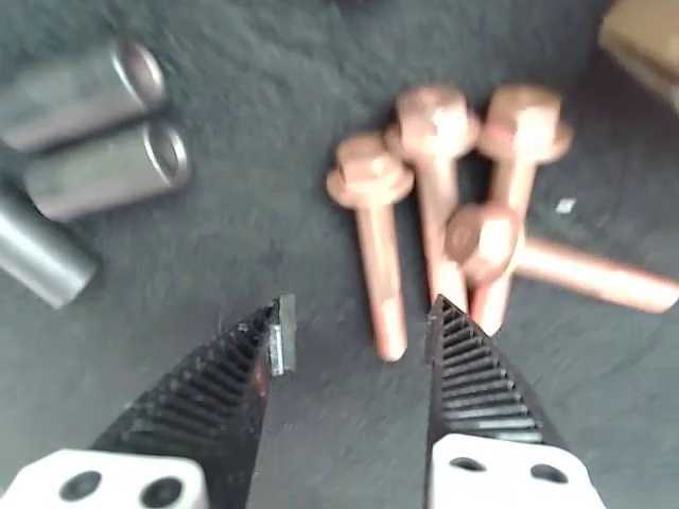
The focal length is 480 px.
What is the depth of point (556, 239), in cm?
13.8
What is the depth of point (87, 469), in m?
0.073
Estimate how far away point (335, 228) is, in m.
0.145
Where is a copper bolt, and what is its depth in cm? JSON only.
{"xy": [368, 180], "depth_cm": 12.7}
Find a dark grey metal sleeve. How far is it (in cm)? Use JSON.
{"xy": [128, 167], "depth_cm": 13.0}
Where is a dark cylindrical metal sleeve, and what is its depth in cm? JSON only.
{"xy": [40, 255], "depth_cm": 15.0}
